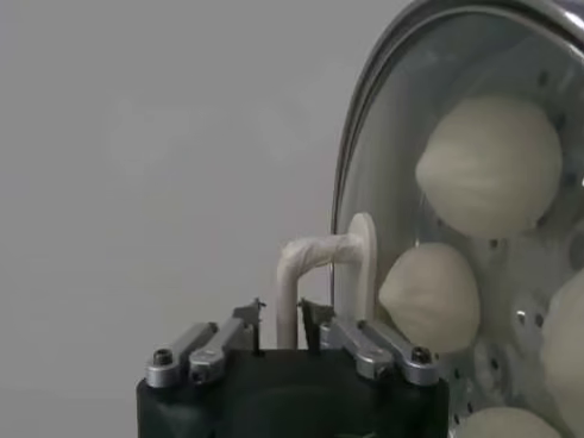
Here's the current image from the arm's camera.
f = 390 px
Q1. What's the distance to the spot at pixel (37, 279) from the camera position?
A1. approximately 465 millimetres

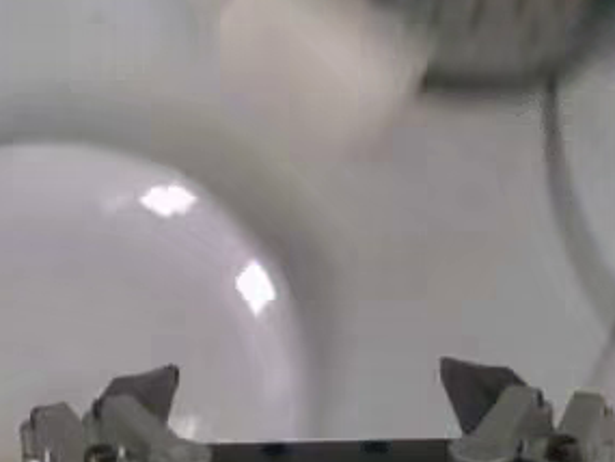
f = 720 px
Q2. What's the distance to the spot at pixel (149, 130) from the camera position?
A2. approximately 458 millimetres

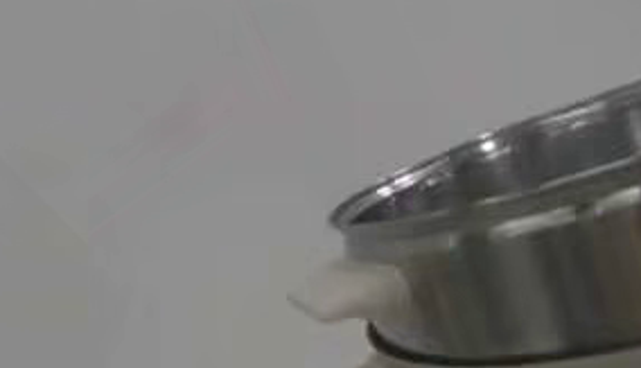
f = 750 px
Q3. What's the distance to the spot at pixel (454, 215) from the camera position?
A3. approximately 325 millimetres

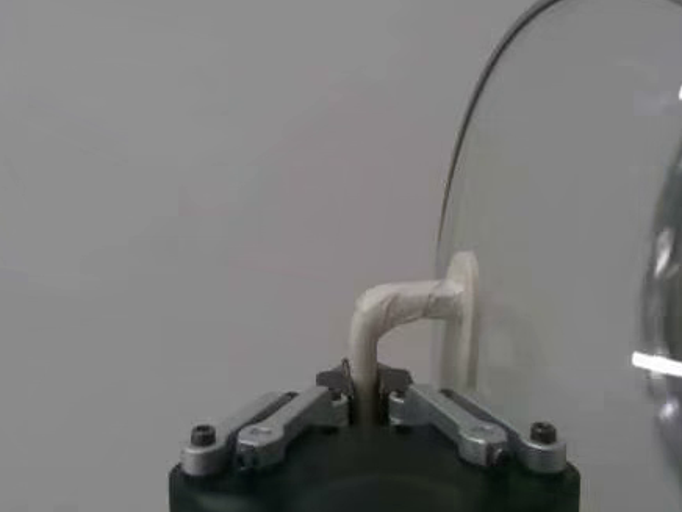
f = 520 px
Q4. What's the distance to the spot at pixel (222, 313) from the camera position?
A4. approximately 562 millimetres

